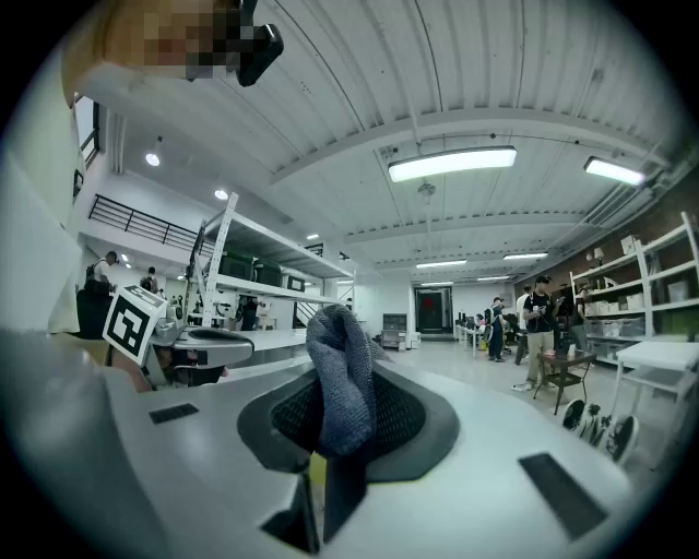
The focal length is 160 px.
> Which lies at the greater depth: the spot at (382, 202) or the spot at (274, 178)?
spot at (382, 202)
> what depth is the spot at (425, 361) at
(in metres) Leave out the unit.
3.92
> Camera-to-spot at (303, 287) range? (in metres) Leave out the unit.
1.73
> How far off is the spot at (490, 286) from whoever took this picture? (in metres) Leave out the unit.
5.34
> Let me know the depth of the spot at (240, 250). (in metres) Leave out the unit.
1.57
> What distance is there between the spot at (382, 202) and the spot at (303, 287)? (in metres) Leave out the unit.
1.74
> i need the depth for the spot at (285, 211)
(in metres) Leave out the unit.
2.30
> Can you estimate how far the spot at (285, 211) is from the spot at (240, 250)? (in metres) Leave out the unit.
1.04
